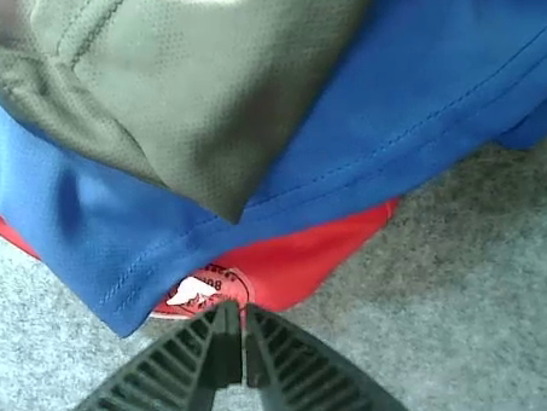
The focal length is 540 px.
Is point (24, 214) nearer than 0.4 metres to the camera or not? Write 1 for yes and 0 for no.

1

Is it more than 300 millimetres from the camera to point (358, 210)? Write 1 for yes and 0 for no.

0

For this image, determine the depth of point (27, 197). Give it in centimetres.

It's about 18.2 centimetres away.

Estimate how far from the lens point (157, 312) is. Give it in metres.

It's roughly 0.220 metres from the lens.

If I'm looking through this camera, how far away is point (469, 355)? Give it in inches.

About 8.2 inches from the camera.

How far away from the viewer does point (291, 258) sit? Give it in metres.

Close to 0.209 metres.

